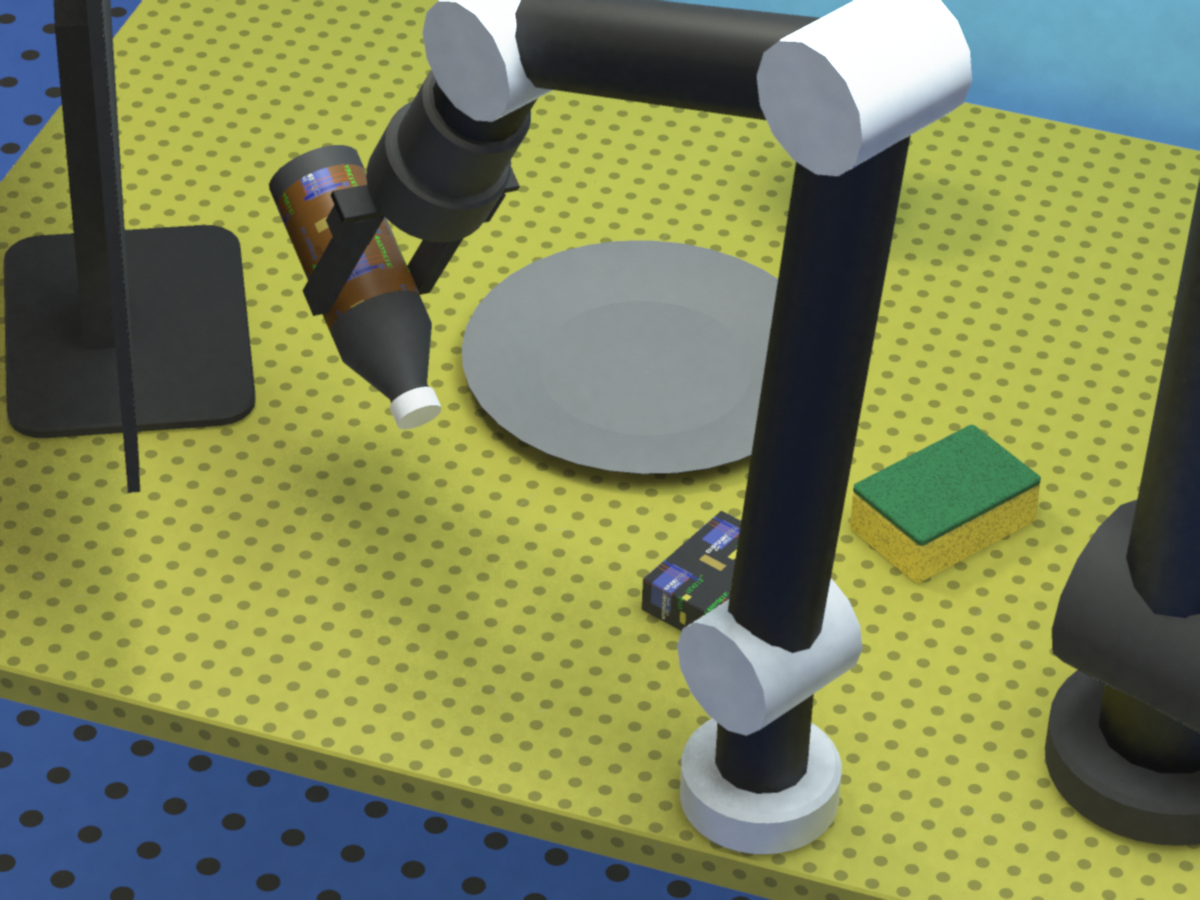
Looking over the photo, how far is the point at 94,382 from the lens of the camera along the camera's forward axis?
251.5 cm

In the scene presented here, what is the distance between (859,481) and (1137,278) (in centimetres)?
35.3

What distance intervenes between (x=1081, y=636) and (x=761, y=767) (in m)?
0.21

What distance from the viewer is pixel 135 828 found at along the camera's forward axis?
315.7 cm

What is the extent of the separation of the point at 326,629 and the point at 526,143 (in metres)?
0.55

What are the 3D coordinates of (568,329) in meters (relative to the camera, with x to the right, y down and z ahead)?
(-0.022, -0.085, 2.579)

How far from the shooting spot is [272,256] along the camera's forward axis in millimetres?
2643

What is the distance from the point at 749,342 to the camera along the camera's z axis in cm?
257.0

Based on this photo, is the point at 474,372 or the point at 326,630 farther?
the point at 474,372

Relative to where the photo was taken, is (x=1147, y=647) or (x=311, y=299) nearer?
(x=1147, y=647)

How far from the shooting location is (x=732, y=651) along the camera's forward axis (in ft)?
6.93

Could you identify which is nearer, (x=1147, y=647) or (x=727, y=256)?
(x=1147, y=647)

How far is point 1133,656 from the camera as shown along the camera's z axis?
7.070 feet

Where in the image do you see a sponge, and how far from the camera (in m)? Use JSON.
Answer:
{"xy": [944, 503], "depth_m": 2.393}

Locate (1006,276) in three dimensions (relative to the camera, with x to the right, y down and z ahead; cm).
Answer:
(29.5, -12.6, 264.3)

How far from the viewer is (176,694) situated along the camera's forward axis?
7.543 feet

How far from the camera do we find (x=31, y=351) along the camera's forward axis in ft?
8.33

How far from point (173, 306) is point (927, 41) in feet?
2.91

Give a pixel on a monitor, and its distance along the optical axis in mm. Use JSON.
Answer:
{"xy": [164, 284], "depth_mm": 2599}
